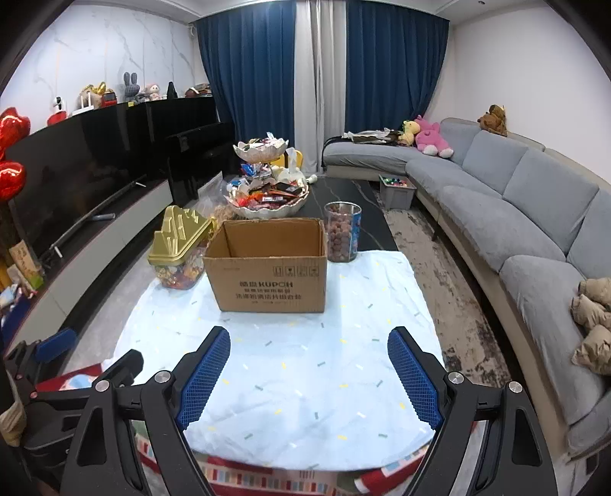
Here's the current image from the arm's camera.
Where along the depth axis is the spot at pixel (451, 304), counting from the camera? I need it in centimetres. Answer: ~100.3 cm
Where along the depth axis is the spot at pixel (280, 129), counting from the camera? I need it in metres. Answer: ~2.438 m
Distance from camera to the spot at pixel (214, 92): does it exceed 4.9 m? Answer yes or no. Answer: no
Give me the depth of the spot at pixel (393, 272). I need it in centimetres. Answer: ~58.9 cm
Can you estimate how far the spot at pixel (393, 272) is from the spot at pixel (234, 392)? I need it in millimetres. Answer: ~469 mm
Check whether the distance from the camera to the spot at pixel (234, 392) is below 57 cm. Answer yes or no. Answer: yes
